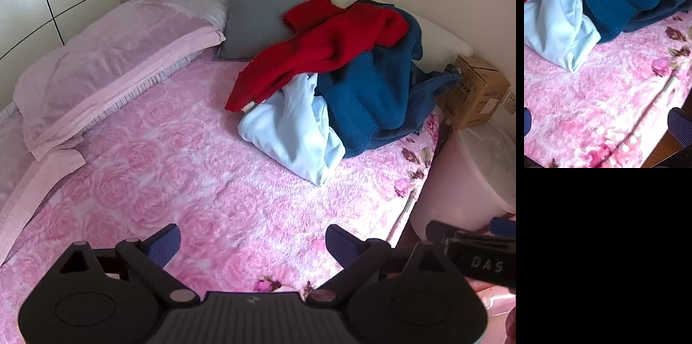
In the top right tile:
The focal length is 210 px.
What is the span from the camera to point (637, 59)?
528 millimetres

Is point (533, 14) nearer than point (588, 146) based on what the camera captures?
No

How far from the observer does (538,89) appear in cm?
50.0

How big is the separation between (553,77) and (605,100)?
14.2 cm

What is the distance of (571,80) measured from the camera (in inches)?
20.07

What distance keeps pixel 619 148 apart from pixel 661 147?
467 millimetres

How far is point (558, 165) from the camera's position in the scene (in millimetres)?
412

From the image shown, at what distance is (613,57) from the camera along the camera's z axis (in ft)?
1.756

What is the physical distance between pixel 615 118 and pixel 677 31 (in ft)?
0.976

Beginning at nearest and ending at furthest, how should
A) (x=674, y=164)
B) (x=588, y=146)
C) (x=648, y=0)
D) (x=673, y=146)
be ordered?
(x=674, y=164) → (x=588, y=146) → (x=648, y=0) → (x=673, y=146)

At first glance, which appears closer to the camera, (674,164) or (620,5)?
(674,164)

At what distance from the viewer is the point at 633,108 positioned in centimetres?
47.1

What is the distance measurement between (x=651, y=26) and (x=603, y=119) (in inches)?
11.58

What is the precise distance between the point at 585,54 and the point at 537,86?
0.142 meters

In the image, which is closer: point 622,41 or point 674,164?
point 674,164

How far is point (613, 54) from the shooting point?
21.22 inches

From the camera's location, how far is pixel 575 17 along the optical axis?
1.741 feet

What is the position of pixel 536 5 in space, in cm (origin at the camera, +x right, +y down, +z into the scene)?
(-19.9, -21.6, 54.9)

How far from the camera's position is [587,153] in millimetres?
425

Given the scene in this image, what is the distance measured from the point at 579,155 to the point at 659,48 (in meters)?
0.326

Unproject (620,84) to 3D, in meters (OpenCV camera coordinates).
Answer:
(0.030, 0.001, 0.497)

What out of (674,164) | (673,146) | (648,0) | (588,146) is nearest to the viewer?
(674,164)

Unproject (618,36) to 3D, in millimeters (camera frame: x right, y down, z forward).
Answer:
(30, -126, 570)
